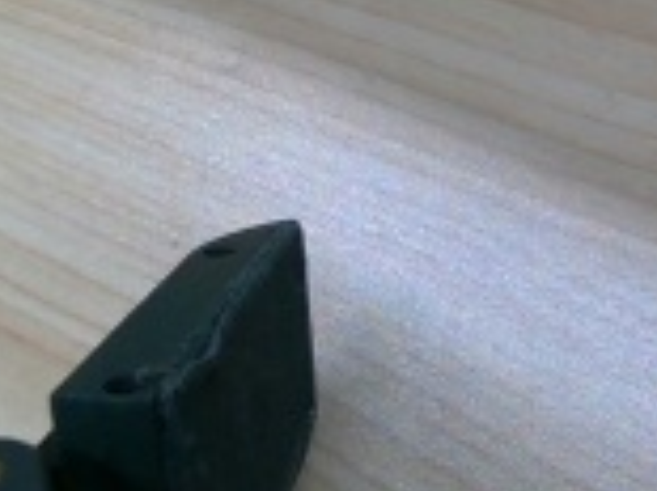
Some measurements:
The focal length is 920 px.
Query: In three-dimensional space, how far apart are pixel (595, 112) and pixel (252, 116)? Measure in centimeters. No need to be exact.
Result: 5 cm
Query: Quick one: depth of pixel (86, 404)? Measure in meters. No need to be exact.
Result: 0.07 m
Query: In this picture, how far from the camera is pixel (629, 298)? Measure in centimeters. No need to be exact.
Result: 11 cm
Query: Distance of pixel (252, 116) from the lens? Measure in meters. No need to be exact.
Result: 0.13 m
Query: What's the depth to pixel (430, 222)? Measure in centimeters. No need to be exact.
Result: 12 cm
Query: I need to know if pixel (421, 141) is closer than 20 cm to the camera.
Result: yes
